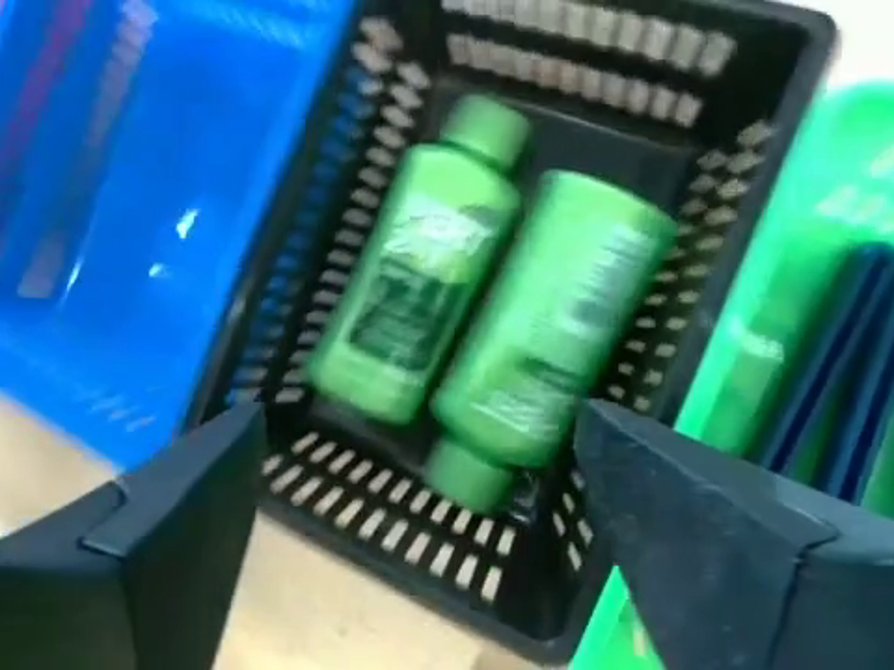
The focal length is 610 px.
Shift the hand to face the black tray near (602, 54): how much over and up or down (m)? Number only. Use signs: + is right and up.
[+0.048, +0.069]

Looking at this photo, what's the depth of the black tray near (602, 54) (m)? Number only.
0.158

